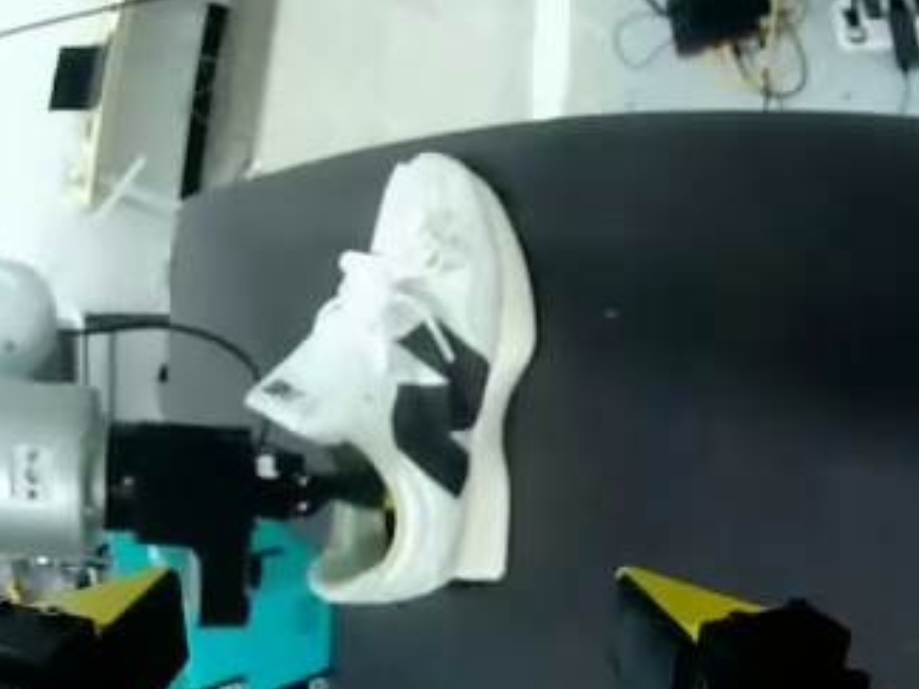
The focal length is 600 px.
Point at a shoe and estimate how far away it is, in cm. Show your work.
Pixel: (407, 370)
Opposite edges: (360, 602), (420, 158)
Size in pixels = sqrt((420 - 360)^2 + (602 - 158)^2) = 448 px
Physical size ≈ 28.1 cm
Distance = focal length * physical size / size in pixels = 600 * 28.1 / 448 = 37.6 cm
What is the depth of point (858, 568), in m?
0.20
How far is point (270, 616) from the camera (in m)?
0.53
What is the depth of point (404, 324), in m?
0.35
